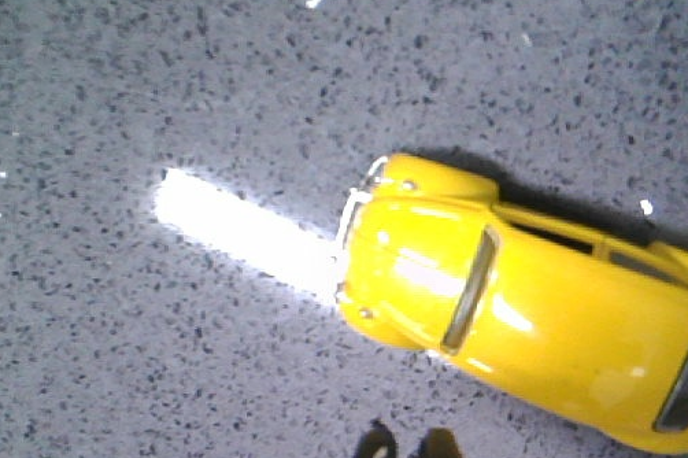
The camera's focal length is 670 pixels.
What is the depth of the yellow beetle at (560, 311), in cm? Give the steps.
Physical span ≈ 4.1 cm
Edges: (525, 398), (595, 230)
Span in pixels = √((595 − 525)² + (398 − 230)²) = 182 px
Depth = focal length × physical span / span in pixels = 670 × 4.1 / 182 = 15.1 cm
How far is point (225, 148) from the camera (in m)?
0.197
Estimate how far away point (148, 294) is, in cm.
21.0
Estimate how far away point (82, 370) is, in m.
0.220
